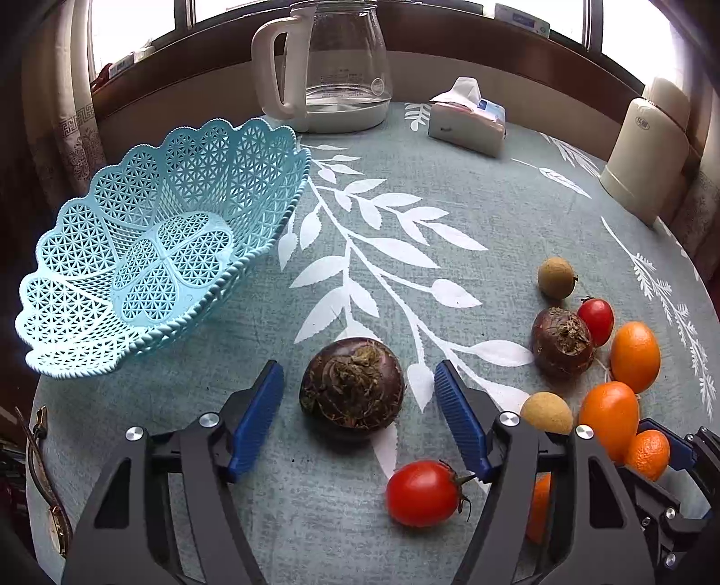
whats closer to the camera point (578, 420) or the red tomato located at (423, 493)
red tomato located at (423, 493)
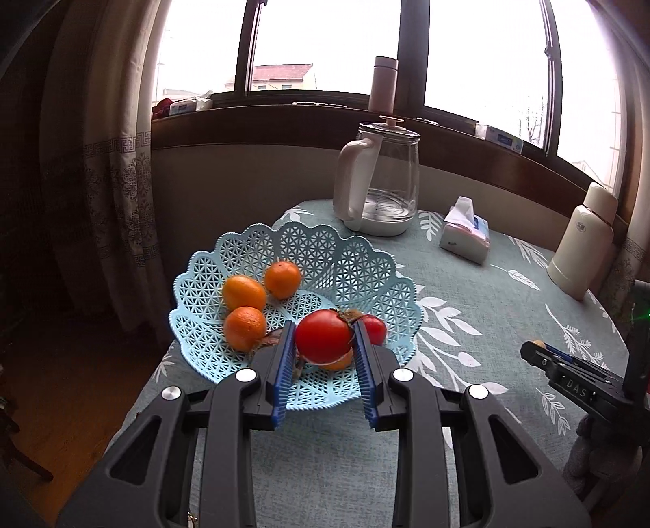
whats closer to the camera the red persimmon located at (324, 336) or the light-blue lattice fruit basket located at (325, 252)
red persimmon
